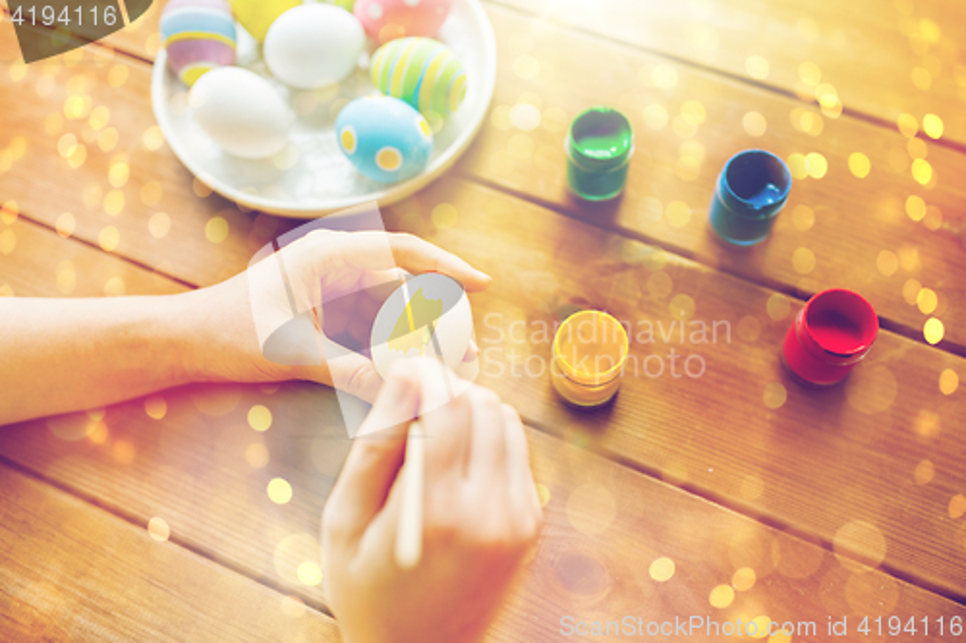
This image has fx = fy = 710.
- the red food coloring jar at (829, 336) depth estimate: 13.8 inches
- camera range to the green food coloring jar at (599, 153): 14.6 inches
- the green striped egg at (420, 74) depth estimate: 14.4 inches
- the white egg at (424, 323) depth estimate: 12.0 inches
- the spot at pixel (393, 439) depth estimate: 9.5 inches
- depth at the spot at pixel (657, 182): 15.7 inches
